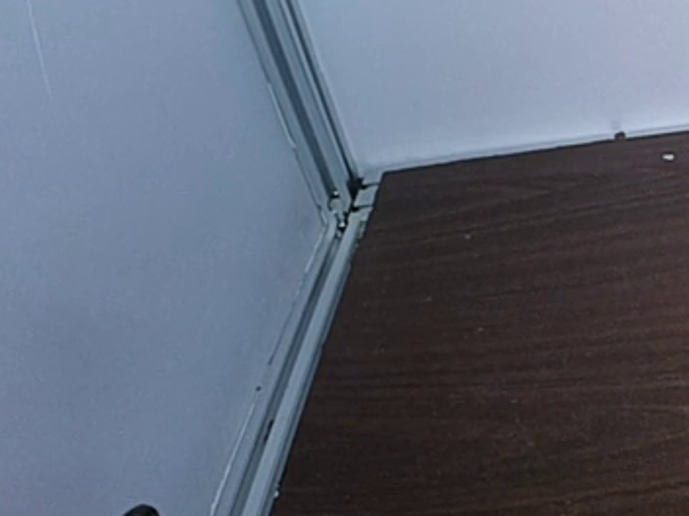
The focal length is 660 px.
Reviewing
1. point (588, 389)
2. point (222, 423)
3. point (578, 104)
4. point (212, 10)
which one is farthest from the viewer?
point (578, 104)

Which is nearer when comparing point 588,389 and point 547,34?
point 588,389

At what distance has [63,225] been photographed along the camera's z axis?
0.255 metres

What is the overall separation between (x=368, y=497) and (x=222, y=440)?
3.71 inches

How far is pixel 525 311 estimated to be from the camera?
1.059 ft

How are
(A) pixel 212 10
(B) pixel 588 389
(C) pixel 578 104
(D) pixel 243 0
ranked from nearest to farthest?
1. (B) pixel 588 389
2. (A) pixel 212 10
3. (D) pixel 243 0
4. (C) pixel 578 104

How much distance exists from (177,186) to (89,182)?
66mm

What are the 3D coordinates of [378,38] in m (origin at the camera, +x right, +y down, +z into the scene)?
(0.022, -0.157, 0.454)

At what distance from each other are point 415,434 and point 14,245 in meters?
0.185

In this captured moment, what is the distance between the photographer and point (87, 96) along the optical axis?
276mm

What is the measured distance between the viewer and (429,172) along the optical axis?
0.465 meters

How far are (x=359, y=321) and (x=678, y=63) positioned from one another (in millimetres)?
285

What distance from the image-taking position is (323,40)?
0.465 meters

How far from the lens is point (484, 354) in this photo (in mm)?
309

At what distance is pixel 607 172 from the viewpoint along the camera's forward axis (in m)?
0.393

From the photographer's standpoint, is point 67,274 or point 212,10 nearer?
point 67,274

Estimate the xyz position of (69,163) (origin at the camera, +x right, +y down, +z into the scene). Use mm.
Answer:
(-117, -38, 262)

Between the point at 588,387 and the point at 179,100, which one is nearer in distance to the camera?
the point at 588,387

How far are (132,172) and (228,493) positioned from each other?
6.26 inches

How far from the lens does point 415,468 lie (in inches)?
10.64

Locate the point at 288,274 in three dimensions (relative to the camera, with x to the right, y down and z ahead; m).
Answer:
(-0.036, 0.011, 0.428)

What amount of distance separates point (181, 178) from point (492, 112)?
0.794 ft

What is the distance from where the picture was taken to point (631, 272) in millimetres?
316
